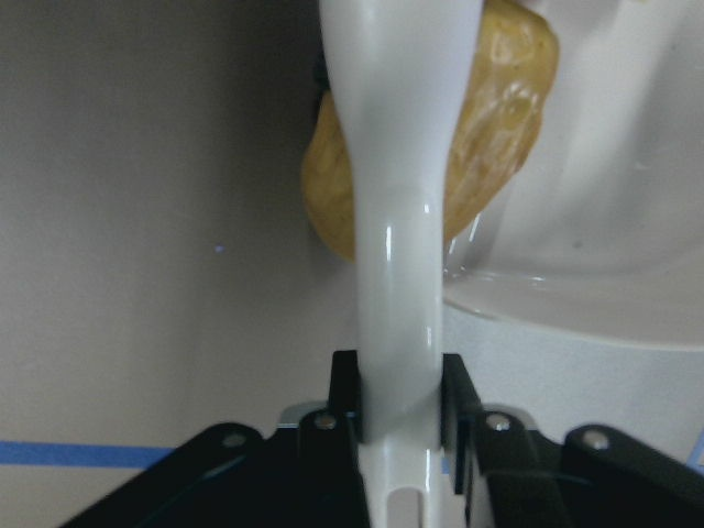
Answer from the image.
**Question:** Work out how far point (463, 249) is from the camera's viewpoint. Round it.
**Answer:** around 9 inches

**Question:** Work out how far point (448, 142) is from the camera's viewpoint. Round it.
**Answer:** around 5 inches

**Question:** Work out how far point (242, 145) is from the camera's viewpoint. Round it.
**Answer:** around 7 inches

